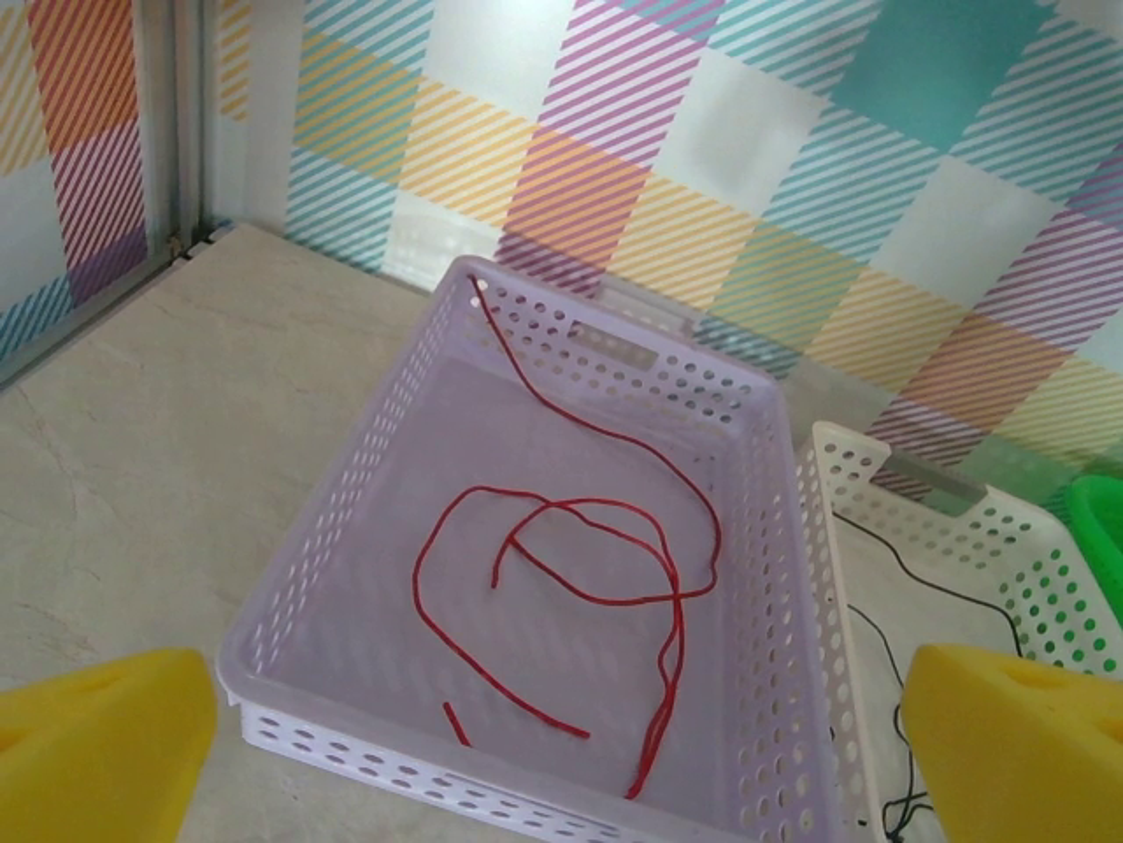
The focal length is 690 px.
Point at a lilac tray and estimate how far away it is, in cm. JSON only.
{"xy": [351, 527], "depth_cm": 39.0}
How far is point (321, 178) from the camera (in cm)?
54.4
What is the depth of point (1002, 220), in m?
0.469
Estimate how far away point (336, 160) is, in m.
0.533
